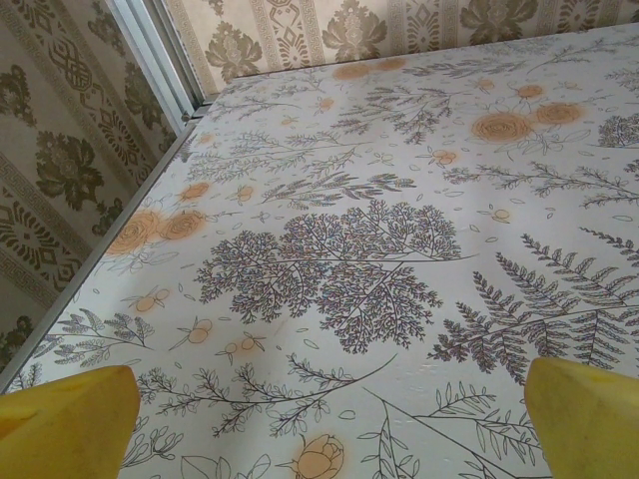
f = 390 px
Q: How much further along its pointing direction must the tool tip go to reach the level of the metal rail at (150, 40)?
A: about 394 mm
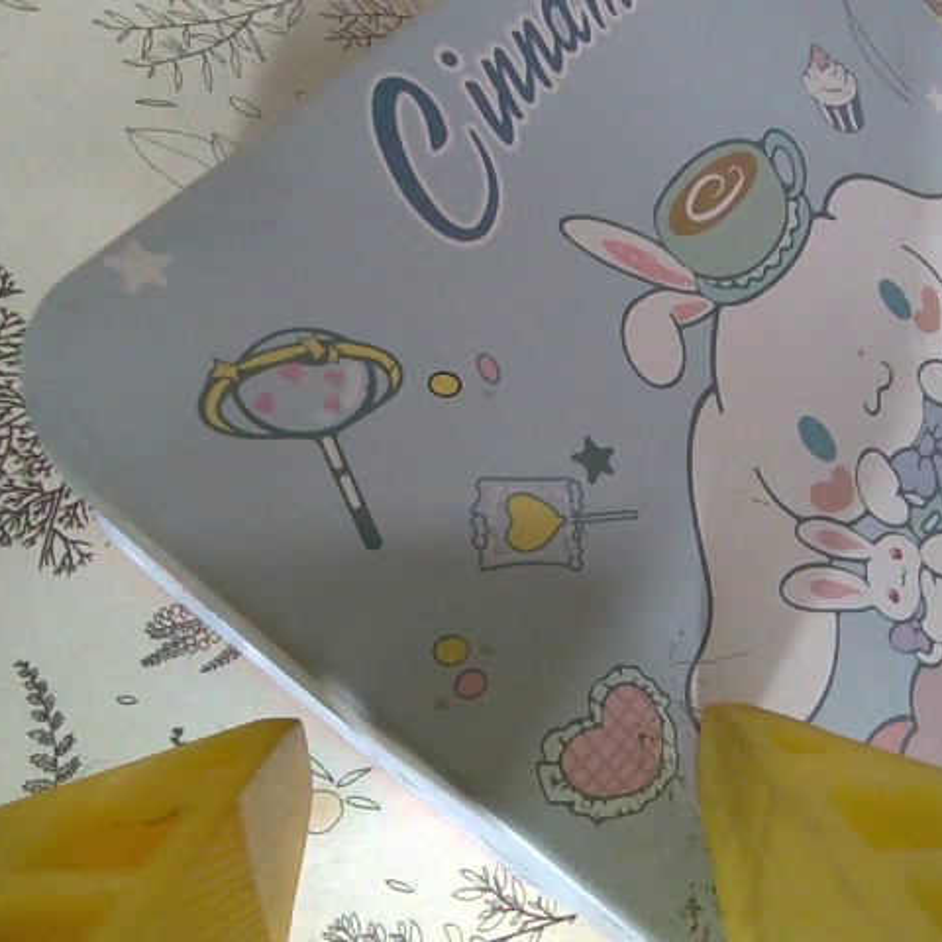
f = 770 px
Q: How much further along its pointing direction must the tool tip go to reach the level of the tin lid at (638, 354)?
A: about 30 mm
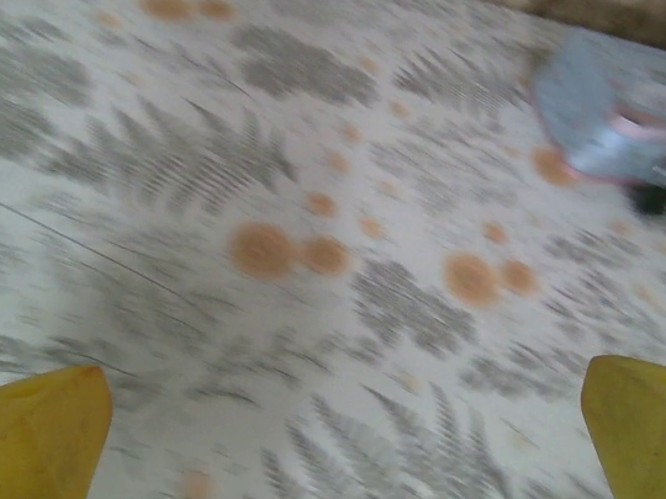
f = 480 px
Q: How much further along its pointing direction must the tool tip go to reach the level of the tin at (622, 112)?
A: about 315 mm
